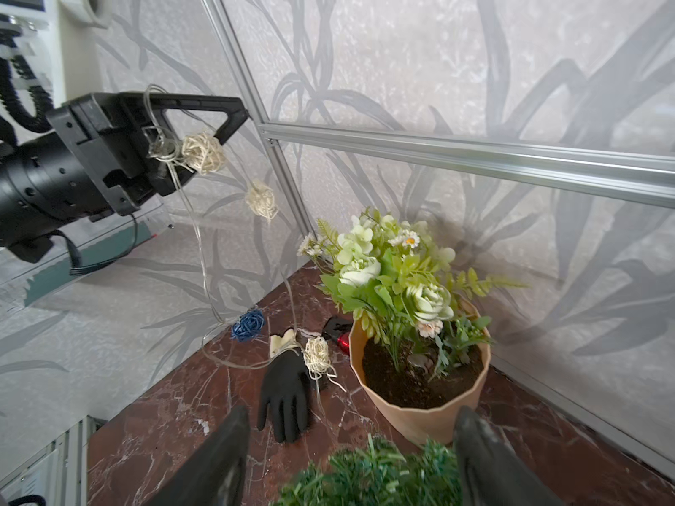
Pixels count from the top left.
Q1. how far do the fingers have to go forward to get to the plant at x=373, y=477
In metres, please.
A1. 0.05 m.

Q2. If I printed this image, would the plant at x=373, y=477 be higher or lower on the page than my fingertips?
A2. The plant at x=373, y=477 is lower in the image.

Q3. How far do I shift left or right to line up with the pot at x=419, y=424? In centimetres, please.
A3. For the pot at x=419, y=424: 9 cm to the right.

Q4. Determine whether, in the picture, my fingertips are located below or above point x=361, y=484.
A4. The fingertips appear above point x=361, y=484 in the picture.

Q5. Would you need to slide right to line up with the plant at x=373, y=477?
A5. Yes.

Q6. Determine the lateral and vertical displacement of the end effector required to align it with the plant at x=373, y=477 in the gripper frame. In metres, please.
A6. The alignment correction needed for the plant at x=373, y=477 in the tool frame is 0.02 m to the right and 0.14 m down.

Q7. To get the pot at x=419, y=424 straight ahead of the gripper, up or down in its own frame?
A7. In the gripper's frame, pointing straight at the pot at x=419, y=424 requires the gripper to move down.

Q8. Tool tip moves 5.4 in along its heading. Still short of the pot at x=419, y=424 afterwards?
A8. Yes.

